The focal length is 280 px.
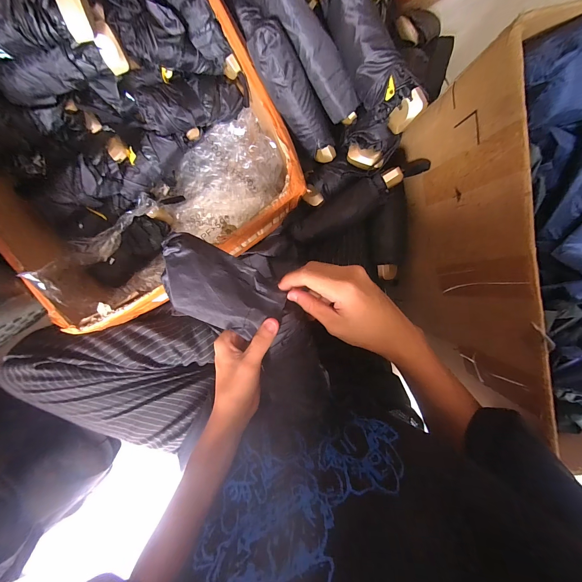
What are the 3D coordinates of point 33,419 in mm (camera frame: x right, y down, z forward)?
(-409, 203, 443)

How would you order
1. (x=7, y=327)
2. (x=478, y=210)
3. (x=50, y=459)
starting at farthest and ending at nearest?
1. (x=50, y=459)
2. (x=7, y=327)
3. (x=478, y=210)

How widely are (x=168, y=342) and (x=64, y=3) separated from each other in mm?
422

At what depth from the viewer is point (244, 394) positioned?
0.934 ft

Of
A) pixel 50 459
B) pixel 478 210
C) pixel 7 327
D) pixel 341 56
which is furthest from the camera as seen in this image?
pixel 50 459

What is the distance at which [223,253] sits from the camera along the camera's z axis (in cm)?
31.6

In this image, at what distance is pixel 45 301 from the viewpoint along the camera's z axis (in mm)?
365

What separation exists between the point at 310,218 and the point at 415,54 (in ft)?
0.832

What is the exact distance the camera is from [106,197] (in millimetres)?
452

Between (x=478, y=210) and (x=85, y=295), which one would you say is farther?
(x=85, y=295)

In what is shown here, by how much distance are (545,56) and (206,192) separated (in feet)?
1.585

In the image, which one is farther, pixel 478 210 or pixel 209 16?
pixel 209 16

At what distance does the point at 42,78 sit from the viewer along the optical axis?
358 mm

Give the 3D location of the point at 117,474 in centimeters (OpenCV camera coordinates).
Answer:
(-65.5, 69.2, 105.4)

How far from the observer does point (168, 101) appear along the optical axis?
41.3 centimetres

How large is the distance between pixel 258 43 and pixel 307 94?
7.6 centimetres

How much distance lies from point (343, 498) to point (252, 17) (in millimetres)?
556

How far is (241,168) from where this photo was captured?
530 mm

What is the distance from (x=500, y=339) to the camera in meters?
0.308

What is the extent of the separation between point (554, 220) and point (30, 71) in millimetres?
689

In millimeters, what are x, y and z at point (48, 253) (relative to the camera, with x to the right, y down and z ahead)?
(-372, -58, 429)

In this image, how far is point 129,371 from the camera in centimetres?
43.9
